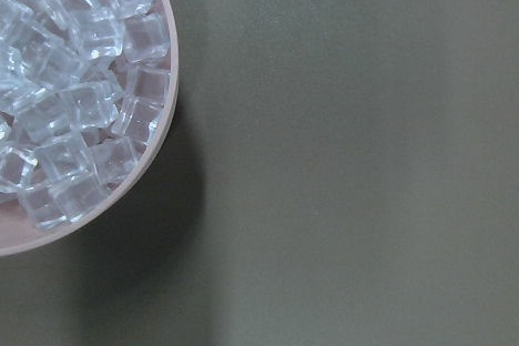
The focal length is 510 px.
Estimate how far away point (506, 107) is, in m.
0.373
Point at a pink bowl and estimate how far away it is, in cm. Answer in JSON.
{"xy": [2, 231], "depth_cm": 29.1}
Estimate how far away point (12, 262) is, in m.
0.346
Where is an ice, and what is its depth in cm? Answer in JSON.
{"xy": [145, 34], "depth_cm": 29.5}
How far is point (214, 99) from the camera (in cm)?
36.0
